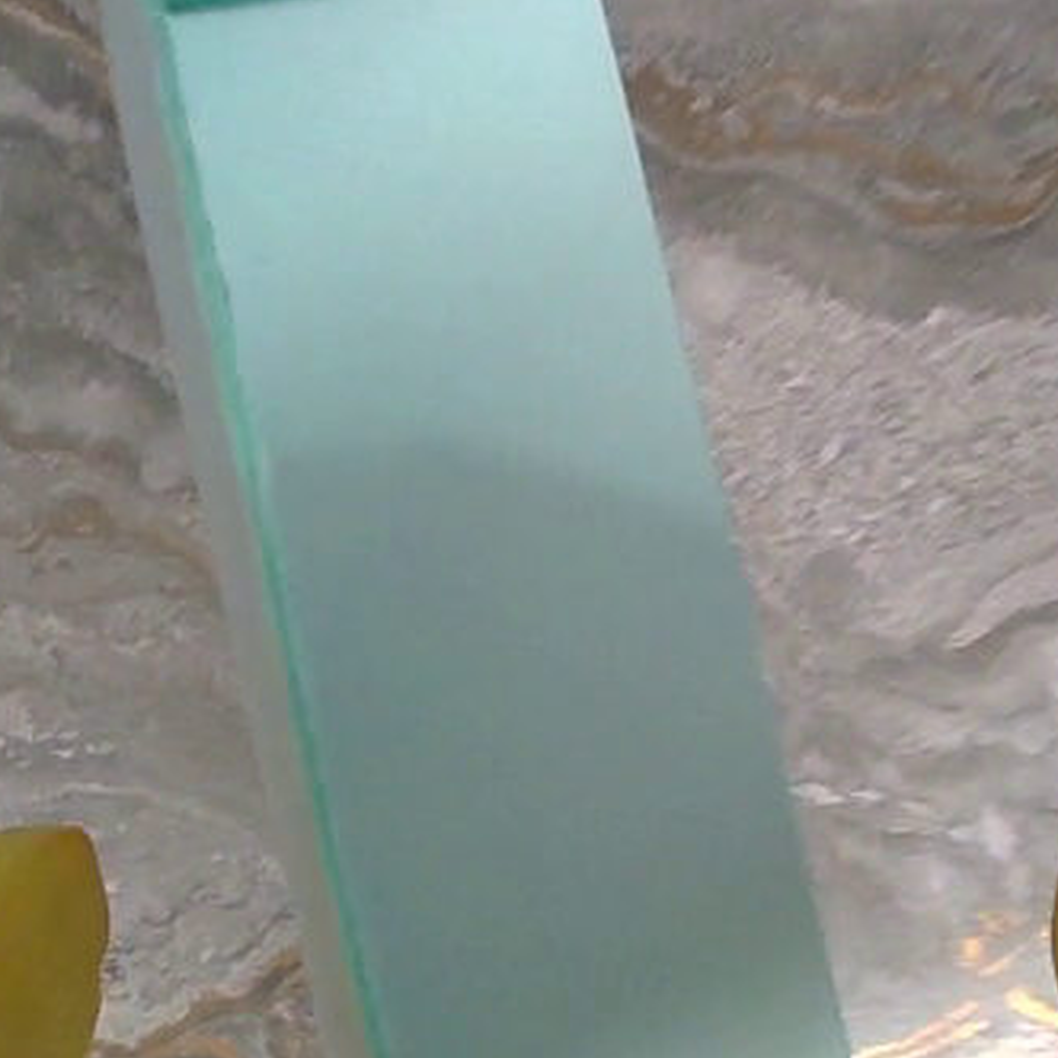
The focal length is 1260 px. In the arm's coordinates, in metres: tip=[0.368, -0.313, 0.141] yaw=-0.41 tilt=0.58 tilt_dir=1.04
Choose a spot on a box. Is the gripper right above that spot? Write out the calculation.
Box: at (449, 554)
Where the gripper would land: (563, 860)
Offset right in the picture ~ -0.009 m
Offset up in the picture ~ 0.026 m
Picture right, in the arm's axes = (cos(yaw), sin(yaw)) = (cos(-0.41), sin(-0.41)) = (0.917, -0.399)
Picture up, in the arm's axes = (-sin(yaw), cos(yaw)) = (0.399, 0.917)
Move = offset right * picture right + offset up * picture up = -0.009 * (0.917, -0.399) + 0.026 * (0.399, 0.917) = (0.002, 0.027) m
New position = tip + move = (0.368, -0.313) + (0.002, 0.027) = (0.370, -0.286) m
Distance to move = sqrt(0.002**2 + 0.027**2) = 0.027 m
Lined up (within 0.02 m)? 0.027 >= 0.02, so no
